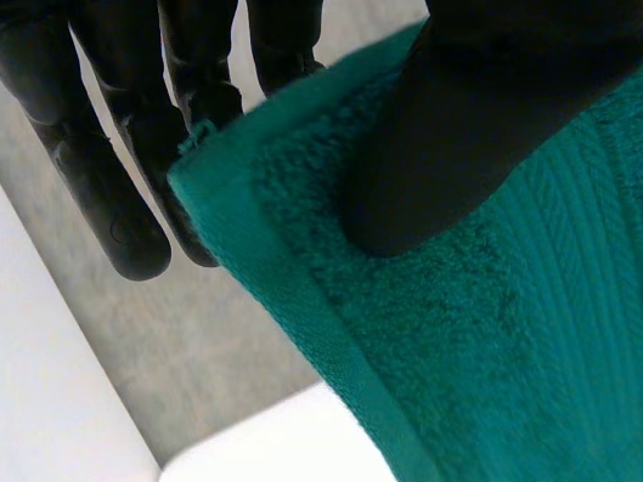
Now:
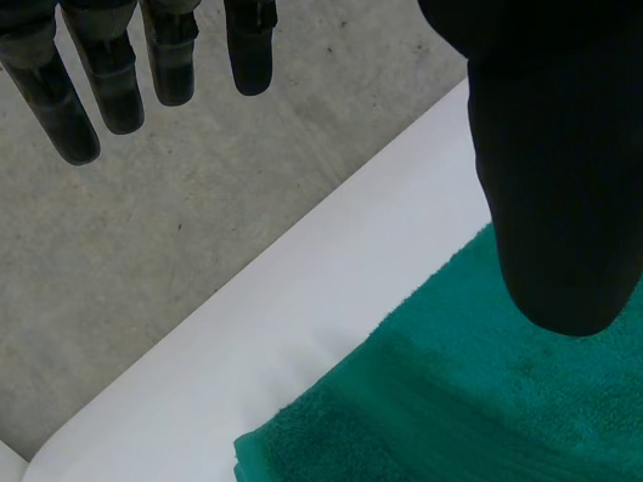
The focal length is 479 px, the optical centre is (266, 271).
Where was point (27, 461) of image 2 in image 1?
[160, 466]
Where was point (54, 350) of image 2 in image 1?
[205, 379]
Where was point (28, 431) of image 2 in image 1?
[165, 441]
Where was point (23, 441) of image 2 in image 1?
[159, 448]
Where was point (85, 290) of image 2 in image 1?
[245, 337]
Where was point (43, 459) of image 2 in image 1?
[178, 470]
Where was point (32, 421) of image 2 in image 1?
[170, 433]
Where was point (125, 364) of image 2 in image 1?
[258, 408]
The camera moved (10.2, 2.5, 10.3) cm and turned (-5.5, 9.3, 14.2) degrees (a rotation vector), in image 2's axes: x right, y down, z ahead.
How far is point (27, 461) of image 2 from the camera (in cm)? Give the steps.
Match in image 1: (160, 466)
Lens distortion: small
With the camera's turn undone = (160, 466) rotated by (5.5, -9.3, -14.2) degrees = (128, 451)
Parallax in x = 128 - 27 = 101 px
Pixels from centre = 128 - 266 = -138 px
Depth = (focal length * move right - pixels from centre * move ahead) / parallax = (479 * 10.2 - (-138) * 10.3) / 101 = (4885.8 - (-1421.4)) / 101 = 6307.2 / 101 = 62.4 cm
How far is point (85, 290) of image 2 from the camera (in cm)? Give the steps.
Match in image 1: (245, 337)
Lens distortion: small
With the camera's turn undone = (245, 337) rotated by (5.5, -9.3, -14.2) degrees = (179, 305)
Parallax in x = 179 - 85 = 94 px
Pixels from centre = 179 - 266 = -87 px
Depth = (focal length * move right - pixels from centre * move ahead) / parallax = (479 * 10.2 - (-87) * 10.3) / 94 = (4885.8 - (-896.1)) / 94 = 5781.9 / 94 = 61.5 cm
